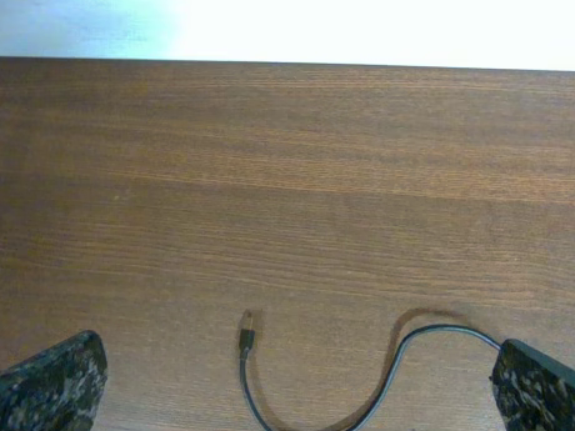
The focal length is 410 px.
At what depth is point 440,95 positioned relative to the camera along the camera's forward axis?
434 mm

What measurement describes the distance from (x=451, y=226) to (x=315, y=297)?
15.6 centimetres

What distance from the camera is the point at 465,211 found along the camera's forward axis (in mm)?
405

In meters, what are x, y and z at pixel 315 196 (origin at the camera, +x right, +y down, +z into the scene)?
(0.030, -0.020, 0.430)

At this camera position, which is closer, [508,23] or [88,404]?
[88,404]

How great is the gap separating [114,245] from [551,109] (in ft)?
1.616

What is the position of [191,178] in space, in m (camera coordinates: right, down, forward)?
(-0.105, -0.041, 0.455)

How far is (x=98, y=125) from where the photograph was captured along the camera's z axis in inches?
19.09

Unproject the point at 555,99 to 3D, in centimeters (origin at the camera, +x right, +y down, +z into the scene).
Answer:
(28.6, -12.4, 41.5)

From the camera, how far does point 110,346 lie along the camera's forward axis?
0.428 meters

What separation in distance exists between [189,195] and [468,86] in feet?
1.073

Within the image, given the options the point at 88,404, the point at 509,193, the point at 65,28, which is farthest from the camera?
the point at 65,28

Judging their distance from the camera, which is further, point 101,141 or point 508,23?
point 101,141

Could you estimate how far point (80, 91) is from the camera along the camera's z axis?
499mm

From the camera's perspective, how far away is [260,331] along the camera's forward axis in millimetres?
410

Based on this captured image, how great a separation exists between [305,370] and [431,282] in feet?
0.496

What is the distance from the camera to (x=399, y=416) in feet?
1.230

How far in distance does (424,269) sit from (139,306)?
0.973 ft

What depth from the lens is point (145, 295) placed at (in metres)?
0.434

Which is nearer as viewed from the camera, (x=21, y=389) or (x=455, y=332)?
(x=21, y=389)

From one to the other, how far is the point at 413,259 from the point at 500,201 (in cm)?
10.8

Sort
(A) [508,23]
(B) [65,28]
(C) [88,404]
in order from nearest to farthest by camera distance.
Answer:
(C) [88,404] → (A) [508,23] → (B) [65,28]

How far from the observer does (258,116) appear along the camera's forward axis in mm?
459
